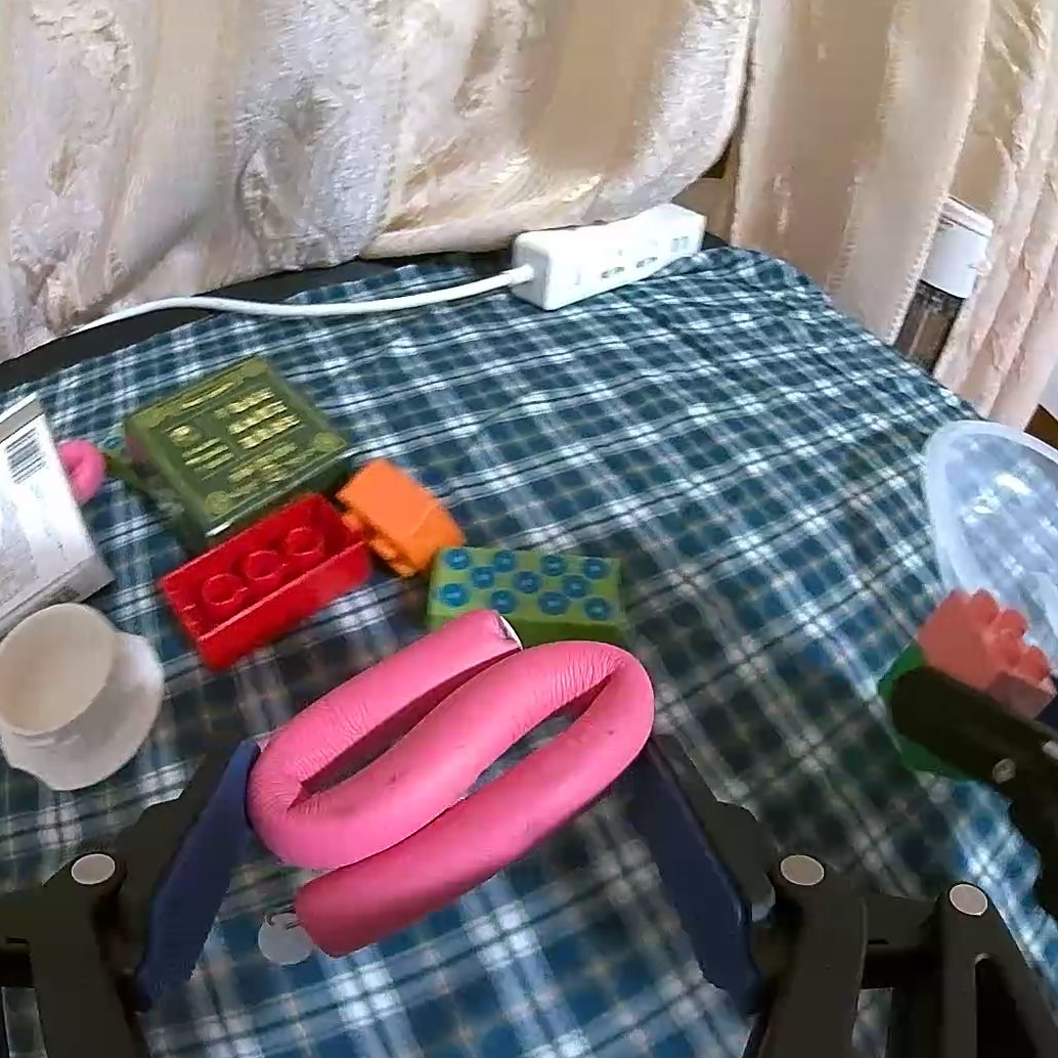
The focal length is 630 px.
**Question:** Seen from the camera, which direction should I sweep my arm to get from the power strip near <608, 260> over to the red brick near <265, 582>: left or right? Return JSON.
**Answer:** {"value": "left"}

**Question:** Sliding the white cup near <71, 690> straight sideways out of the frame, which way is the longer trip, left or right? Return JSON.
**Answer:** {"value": "right"}

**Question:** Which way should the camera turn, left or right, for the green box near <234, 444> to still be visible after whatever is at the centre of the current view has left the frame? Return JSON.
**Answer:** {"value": "left"}

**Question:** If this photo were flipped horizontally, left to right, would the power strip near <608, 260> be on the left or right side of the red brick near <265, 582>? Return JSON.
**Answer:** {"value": "left"}

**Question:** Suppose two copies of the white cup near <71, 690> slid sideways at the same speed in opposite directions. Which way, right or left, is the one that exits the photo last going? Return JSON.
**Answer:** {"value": "right"}

